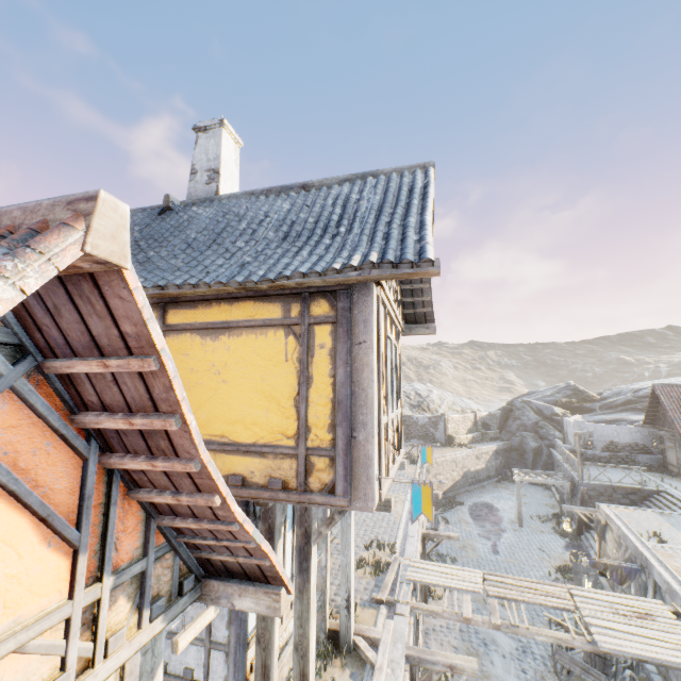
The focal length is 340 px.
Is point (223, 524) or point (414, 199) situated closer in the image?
point (223, 524)

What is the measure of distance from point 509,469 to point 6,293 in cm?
4136

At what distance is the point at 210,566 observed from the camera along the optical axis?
3648 mm

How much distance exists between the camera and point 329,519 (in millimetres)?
5109

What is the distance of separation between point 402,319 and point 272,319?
4554mm

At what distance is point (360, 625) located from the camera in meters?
7.67

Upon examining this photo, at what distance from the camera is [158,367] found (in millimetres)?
2014

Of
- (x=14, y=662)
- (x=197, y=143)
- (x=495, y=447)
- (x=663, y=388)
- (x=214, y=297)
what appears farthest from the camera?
(x=495, y=447)

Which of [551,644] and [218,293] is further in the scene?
[551,644]

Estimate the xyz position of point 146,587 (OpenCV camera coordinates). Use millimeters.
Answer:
(-1676, 2136, 2939)

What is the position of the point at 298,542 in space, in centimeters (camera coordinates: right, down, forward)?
(-63, 304, 513)

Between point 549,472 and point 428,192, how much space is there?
25708mm

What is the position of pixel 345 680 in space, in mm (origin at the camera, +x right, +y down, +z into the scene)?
(92, 6498, 6508)

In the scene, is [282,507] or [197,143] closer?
[282,507]

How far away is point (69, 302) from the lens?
1915mm

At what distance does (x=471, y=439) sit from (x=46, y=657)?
38.7 metres

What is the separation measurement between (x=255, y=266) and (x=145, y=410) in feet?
10.9

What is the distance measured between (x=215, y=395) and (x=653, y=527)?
61.2ft

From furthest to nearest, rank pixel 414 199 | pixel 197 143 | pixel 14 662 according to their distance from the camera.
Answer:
pixel 197 143 → pixel 414 199 → pixel 14 662

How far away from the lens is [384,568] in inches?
410

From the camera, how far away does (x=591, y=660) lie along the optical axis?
993 centimetres

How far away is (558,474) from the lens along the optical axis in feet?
79.0

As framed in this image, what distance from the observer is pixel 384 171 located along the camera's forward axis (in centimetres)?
709
